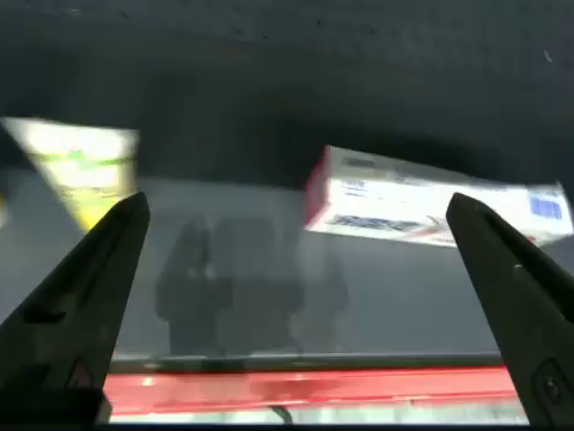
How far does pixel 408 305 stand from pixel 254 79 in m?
0.238

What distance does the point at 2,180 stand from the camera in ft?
0.871

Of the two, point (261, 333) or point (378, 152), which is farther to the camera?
point (378, 152)

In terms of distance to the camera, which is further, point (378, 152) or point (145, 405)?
point (378, 152)

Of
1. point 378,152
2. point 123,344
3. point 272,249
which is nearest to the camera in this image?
point 123,344

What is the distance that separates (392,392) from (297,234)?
0.130m

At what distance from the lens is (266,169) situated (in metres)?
0.323

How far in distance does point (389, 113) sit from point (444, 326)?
0.204 metres

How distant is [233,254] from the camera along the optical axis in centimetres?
28.0

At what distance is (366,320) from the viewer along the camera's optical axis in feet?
0.917

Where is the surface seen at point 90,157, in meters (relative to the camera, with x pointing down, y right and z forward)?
(-0.026, -0.089, 0.174)

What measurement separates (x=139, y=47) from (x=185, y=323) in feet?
0.829

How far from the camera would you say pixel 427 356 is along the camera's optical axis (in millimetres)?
277

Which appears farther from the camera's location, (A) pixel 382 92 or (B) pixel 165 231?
(A) pixel 382 92

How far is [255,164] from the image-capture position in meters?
0.322

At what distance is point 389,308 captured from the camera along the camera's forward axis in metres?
0.287

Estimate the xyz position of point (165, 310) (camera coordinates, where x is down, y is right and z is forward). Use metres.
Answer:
(0.061, -0.079, 0.250)

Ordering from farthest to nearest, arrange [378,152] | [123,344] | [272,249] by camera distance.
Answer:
[378,152], [272,249], [123,344]

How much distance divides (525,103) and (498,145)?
85 mm

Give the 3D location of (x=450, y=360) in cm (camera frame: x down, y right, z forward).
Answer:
(10.3, 11.5, 28.1)

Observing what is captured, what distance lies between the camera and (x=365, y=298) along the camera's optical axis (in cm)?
28.7

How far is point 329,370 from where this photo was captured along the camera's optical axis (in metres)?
0.262

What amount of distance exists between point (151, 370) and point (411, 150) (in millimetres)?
285
